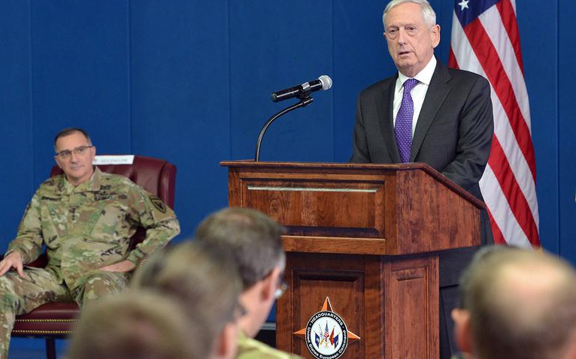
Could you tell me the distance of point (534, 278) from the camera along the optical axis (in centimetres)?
243

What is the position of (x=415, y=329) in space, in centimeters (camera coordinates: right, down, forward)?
(40, 47, 635)

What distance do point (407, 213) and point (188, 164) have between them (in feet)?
20.8

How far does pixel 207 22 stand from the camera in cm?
1219

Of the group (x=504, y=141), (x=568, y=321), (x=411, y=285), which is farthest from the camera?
(x=504, y=141)

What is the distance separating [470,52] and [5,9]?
393 cm

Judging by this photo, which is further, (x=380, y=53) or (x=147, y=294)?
(x=380, y=53)

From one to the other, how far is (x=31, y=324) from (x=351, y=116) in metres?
3.01

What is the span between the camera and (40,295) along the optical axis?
9556 mm

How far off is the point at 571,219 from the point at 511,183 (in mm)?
1036

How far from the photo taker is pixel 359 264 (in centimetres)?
618

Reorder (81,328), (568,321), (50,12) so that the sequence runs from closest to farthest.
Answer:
(81,328)
(568,321)
(50,12)

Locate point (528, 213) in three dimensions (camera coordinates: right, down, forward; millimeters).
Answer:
(1165, 166, 9772)

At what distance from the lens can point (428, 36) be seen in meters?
7.59

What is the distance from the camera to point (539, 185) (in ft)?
35.4

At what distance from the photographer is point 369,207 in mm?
6088

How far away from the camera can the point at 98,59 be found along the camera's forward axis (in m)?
12.5

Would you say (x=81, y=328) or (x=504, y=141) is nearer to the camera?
(x=81, y=328)

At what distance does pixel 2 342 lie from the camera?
911cm

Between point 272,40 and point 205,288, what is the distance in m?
9.53

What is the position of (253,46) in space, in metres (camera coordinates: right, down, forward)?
(-0.21, -0.79, 11.96)

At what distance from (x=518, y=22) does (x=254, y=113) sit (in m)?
1.90

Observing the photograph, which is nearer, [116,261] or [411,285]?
[411,285]
